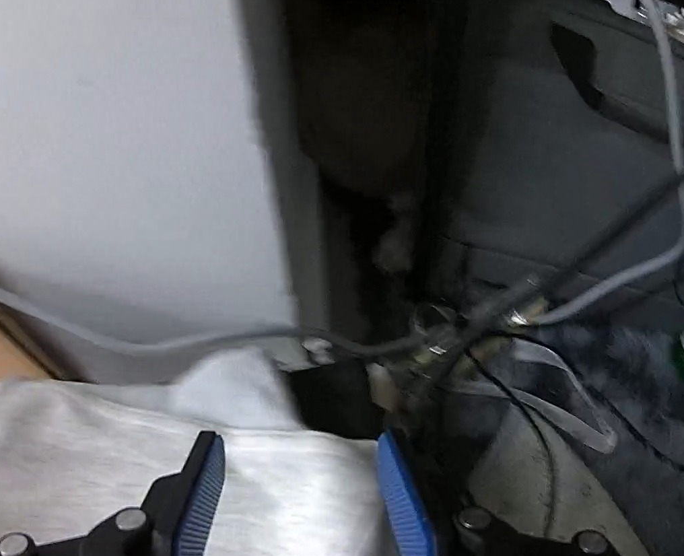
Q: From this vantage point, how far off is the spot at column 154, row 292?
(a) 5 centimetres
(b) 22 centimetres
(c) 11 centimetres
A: (b)
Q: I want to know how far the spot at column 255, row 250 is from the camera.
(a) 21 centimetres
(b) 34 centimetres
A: (a)
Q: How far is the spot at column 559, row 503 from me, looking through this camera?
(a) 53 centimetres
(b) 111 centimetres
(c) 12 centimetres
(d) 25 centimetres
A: (d)
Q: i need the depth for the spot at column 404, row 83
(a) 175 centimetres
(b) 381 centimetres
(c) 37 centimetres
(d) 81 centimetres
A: (c)
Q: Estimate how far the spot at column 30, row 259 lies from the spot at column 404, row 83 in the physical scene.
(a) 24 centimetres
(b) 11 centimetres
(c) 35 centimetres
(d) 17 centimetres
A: (c)
